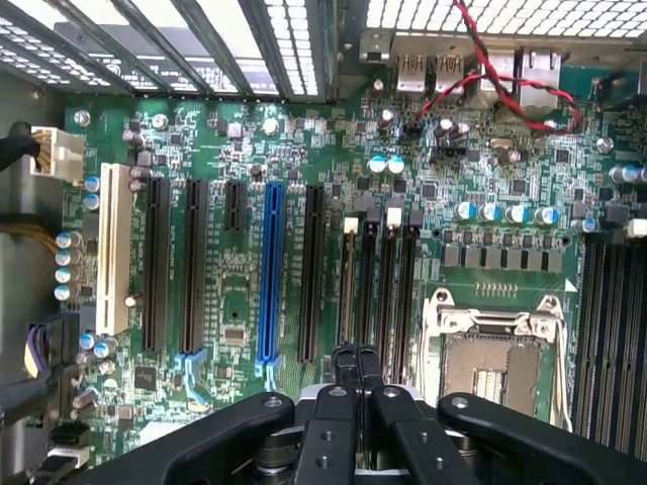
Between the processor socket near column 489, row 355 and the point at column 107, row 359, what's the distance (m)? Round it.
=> roughly 0.20 m
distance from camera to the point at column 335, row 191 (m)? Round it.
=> Estimated at 0.21 m.
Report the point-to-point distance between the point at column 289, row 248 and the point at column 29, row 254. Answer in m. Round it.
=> Somewhere around 0.13 m.
